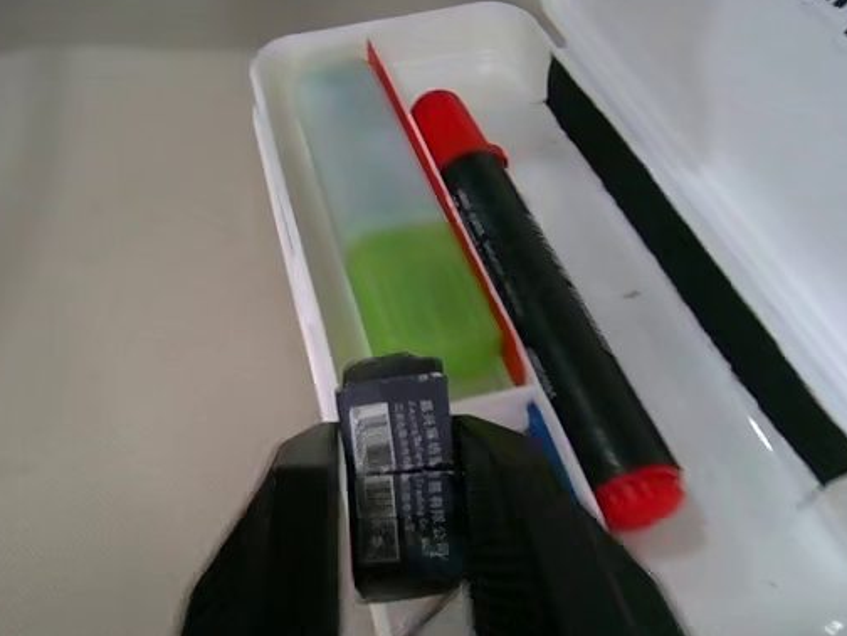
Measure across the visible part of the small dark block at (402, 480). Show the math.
Physical size ~ 3.4 cm
Endpoints: (390, 355), (414, 598)
Apparent size = sqrt((414 - 390)**2 + (598 - 355)**2) = 244 px
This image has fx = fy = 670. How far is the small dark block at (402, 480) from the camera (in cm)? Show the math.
Distance from the camera = focal length * physical size / apparent size = 670 * 3.4 / 244 = 9.3 cm
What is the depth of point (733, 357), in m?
0.145
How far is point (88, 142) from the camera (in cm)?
22.4
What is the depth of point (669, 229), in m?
0.158
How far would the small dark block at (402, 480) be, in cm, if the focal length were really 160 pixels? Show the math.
Distance from the camera = focal length * physical size / apparent size = 160 * 3.4 / 244 = 2.2 cm
